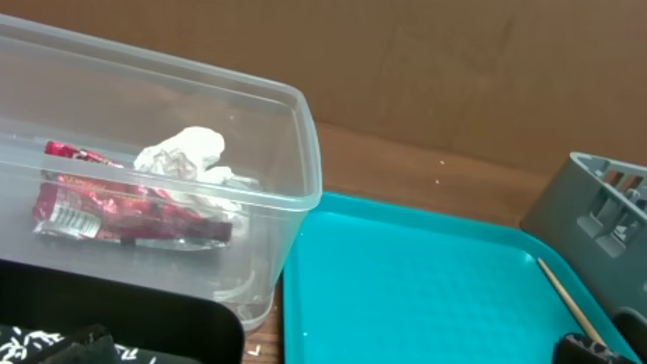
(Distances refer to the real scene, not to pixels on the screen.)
Prompt: I'd like to know the distance between point x=185, y=311 and point x=551, y=149. A rough figure will do.
Response: 24 inches

Prompt: Estimate the distance from the camera to point x=404, y=101. A rough figure will do.
Response: 25 inches

Prompt: which one closer to camera, point x=440, y=111 or point x=371, y=185?
Response: Point x=371, y=185

Prompt: Work out how far point x=551, y=149 is from the camera's viewpoint. A rough figure will do.
Response: 27 inches

Prompt: does the camera sit more than 20 inches from point x=185, y=311
Response: No

Prompt: depth of point x=256, y=301
A rough figure will do.
Response: 12 inches

